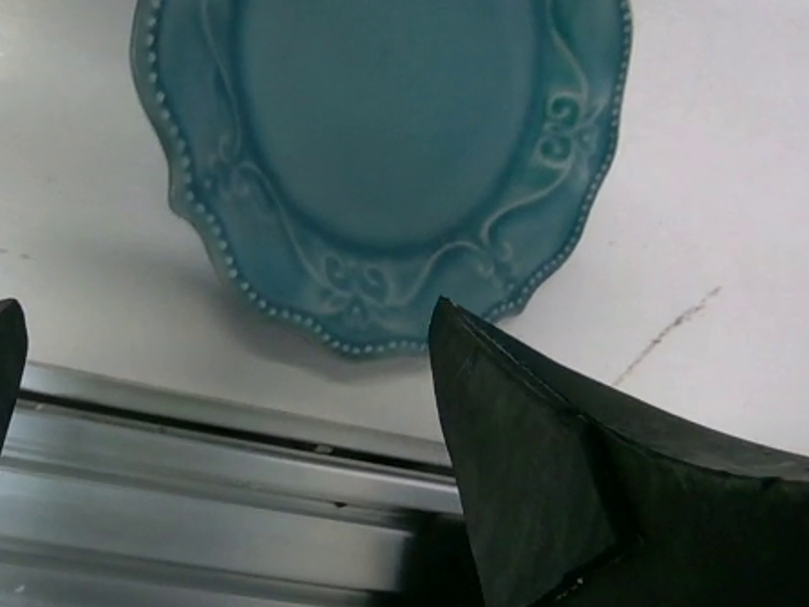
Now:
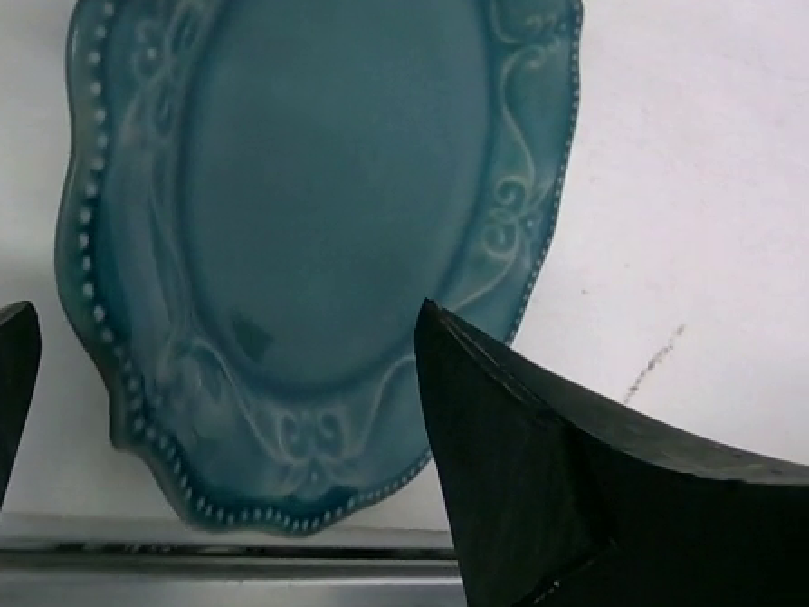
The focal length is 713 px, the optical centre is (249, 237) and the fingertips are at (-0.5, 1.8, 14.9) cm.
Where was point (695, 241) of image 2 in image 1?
[741, 207]
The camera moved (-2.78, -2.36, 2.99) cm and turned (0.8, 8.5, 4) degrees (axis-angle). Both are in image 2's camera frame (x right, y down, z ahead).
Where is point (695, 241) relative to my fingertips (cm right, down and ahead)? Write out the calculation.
Match in image 1: (741, 207)
Lens distortion: small
With the camera's turn undone = (741, 207) rotated by (-0.8, -8.5, -4) degrees = (596, 191)
Parallax in x = 596 − 695 = -99 px
Pixels from centre = 596 − 249 = 347 px
Depth = (focal length × move right − pixels from centre × move ahead) / parallax = (713 × (-2.78) − 347 × 2.99) / (-99) = (-1982.14 − 1037.53) / (-99) = -3019.67 / (-99) = 30.5 cm
Right of the camera ≈ 19.3 cm
Down from the camera ≈ 0.2 cm
From the fingertips = (right, down, depth) − fingertips = (19.3, 0.2, 30.5) − (-0.5, 1.8, 14.9) = (19.8, -1.6, 15.6) cm
Would the fingertips close on that exact spot? no
